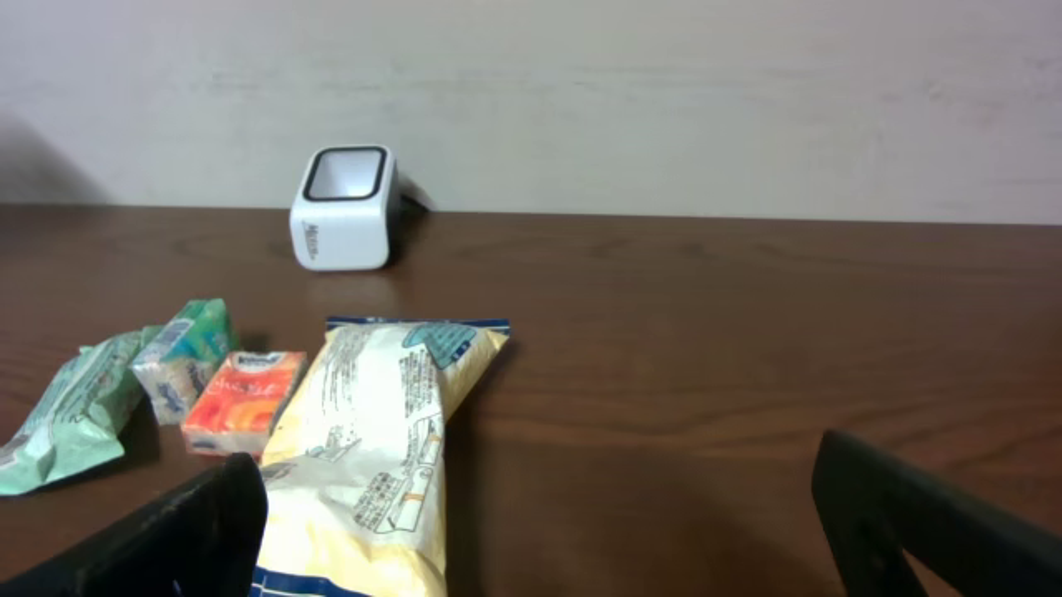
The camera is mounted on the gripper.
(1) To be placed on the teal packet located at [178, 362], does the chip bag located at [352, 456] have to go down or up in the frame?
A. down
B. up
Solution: B. up
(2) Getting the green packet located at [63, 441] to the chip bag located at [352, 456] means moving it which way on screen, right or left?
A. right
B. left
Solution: A. right
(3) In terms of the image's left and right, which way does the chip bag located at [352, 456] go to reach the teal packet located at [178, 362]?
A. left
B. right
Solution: A. left
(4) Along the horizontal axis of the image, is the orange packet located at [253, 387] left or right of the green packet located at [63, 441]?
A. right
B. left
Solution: A. right
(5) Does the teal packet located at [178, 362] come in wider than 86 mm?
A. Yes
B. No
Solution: B. No
